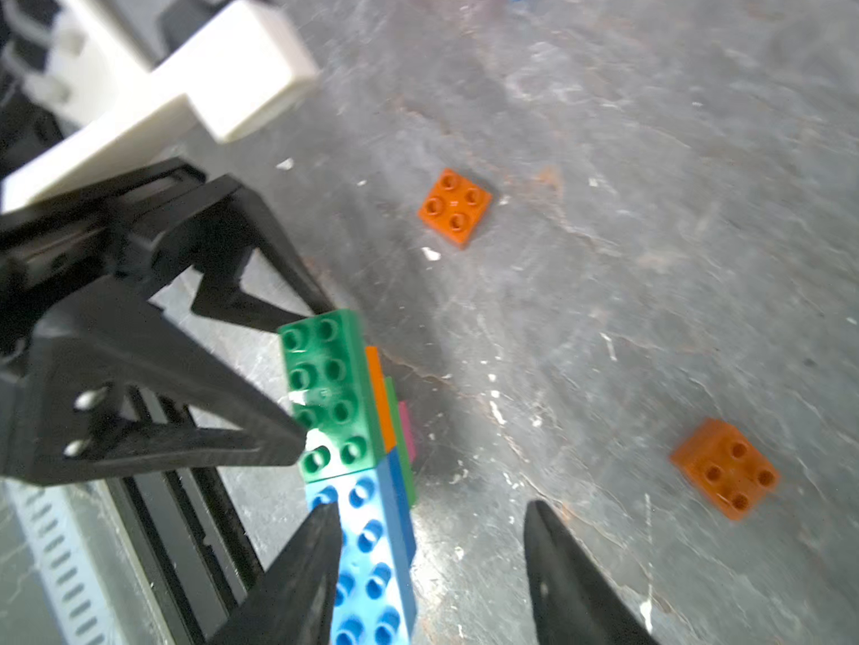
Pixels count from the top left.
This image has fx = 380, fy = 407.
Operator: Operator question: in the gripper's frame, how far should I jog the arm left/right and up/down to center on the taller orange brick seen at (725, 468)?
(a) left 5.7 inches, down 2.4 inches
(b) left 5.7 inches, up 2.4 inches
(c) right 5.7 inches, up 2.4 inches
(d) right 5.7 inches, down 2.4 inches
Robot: d
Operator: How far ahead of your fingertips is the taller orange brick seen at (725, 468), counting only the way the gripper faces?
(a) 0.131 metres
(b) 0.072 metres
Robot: b
